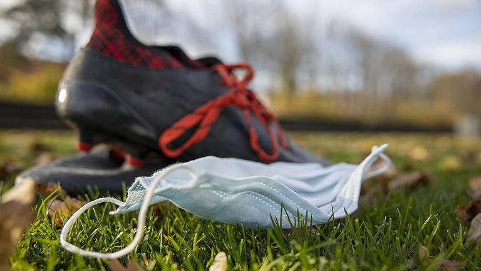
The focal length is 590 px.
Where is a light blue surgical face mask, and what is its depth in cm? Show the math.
Position in the image: (243, 192)
Opposite edges: (72, 214), (388, 167)
Size in the image = sqrt((388 - 72)**2 + (214 - 167)**2) = 319 px
Actual size ~ 20.8 cm
Distance = focal length * actual size / size in the image = 590 * 20.8 / 319 = 38.5 cm
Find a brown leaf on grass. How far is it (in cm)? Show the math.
Position in the image: (409, 180)
Opposite edges: (387, 185), (431, 177)
Size in the image = sqrt((431 - 387)**2 + (185 - 177)**2) = 45 px
Actual size ~ 4.4 cm
Distance = focal length * actual size / size in the image = 590 * 4.4 / 45 = 57.7 cm
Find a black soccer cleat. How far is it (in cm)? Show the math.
Position in the image: (90, 171)
Opposite edges: (17, 176), (168, 164)
Size in the image = sqrt((168 - 17)**2 + (176 - 164)**2) = 151 px
Actual size ~ 13.0 cm
Distance = focal length * actual size / size in the image = 590 * 13.0 / 151 = 50.8 cm
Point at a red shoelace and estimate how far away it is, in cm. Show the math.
Position in the image: (217, 108)
Opposite edges: (158, 138), (265, 107)
Size in the image = sqrt((265 - 158)**2 + (138 - 107)**2) = 111 px
Actual size ~ 9.9 cm
Distance = focal length * actual size / size in the image = 590 * 9.9 / 111 = 52.6 cm
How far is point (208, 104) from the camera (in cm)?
52.6
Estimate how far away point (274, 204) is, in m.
0.388
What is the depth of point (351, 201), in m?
0.421
